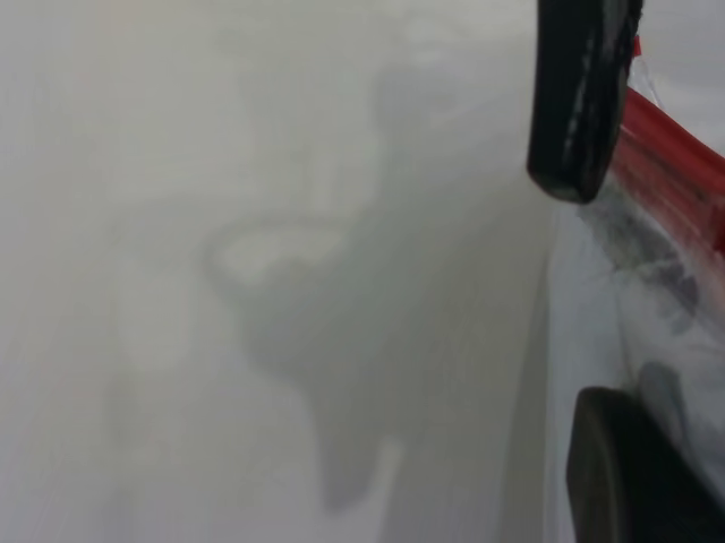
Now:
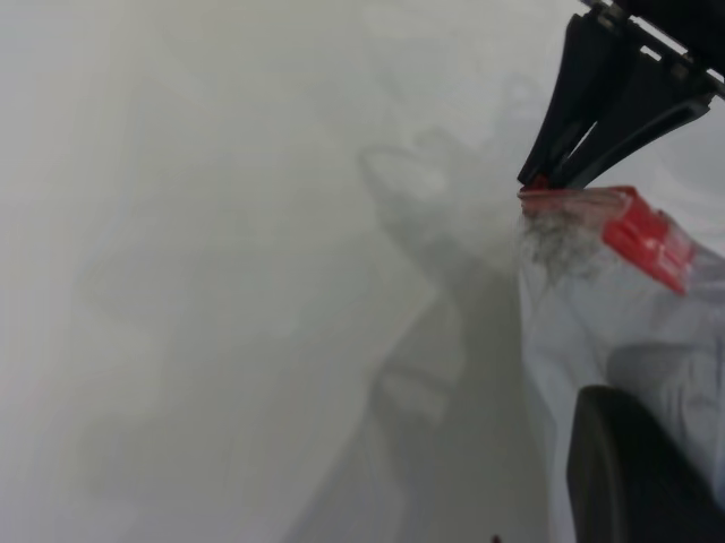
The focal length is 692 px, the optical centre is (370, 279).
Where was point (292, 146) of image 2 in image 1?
[186, 195]
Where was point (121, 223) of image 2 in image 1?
[6, 356]
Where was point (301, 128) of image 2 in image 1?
[193, 169]
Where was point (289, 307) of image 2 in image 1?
[218, 401]
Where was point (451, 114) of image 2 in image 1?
[362, 97]
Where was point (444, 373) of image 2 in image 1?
[409, 429]
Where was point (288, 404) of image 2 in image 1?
[237, 526]
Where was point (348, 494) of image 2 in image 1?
out of view
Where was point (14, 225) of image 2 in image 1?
out of view
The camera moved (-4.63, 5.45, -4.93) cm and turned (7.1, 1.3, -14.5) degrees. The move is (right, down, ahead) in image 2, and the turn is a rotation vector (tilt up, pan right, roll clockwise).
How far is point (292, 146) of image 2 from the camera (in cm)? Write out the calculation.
Same point in image 1: (186, 195)
Lens distortion: small
Without the rotation = (186, 195) rotated by (-7.1, -1.3, 14.5) degrees = (187, 235)
Shift in x = 187 - 292 = -105 px
Pixels from centre = 187 - 370 = -183 px
Depth = (focal length * move right - pixels from centre * move ahead) / shift = (692 * (-4.63) - (-183) * (-4.93)) / (-105) = (-3203.96 - 902.19) / (-105) = -4106.15 / (-105) = 39.1 cm
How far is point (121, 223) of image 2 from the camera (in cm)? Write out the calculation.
Same point in image 1: (6, 356)
Lens distortion: small
Without the rotation = (6, 356) rotated by (-7.1, -1.3, 14.5) degrees = (-38, 346)
Shift in x = -38 - 121 = -159 px
Pixels from centre = -38 - 370 = -408 px
Depth = (focal length * move right - pixels from centre * move ahead) / shift = (692 * (-4.63) - (-408) * (-4.93)) / (-159) = (-3203.96 - 2011.44) / (-159) = -5215.4 / (-159) = 32.8 cm
